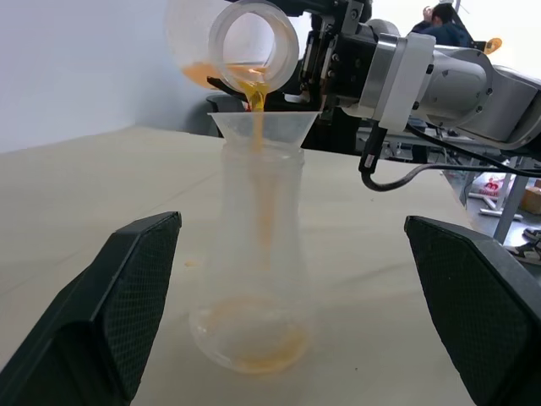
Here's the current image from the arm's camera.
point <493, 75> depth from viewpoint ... 234 millimetres
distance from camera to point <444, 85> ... 226 millimetres
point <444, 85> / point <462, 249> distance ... 193 millimetres
